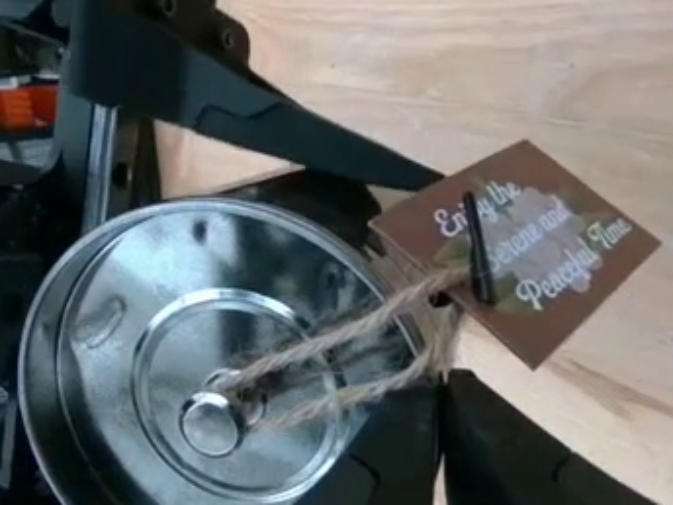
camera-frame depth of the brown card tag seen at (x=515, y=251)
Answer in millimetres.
118
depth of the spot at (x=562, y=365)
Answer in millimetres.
255
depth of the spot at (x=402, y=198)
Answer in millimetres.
130
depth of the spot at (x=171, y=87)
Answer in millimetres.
134
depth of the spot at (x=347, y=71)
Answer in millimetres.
340
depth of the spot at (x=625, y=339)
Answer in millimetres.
228
